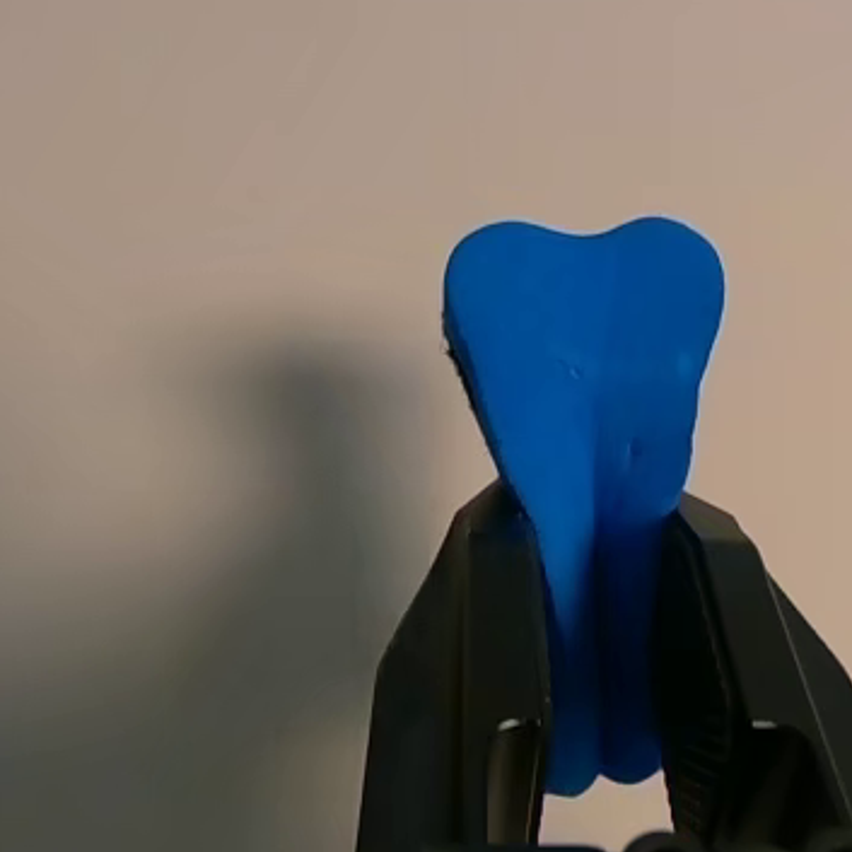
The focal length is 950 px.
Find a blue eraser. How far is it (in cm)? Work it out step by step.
Position in the image: (580, 336)
Edge pixels: (584, 235), (584, 788)
Span in the image = 788 - 235 = 553 px
Actual span ≈ 7.4 cm
Distance = focal length · actual span / span in the image = 950 · 7.4 / 553 = 12.7 cm
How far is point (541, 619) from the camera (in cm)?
10.4
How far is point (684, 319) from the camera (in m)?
0.126
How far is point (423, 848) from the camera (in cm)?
7.0
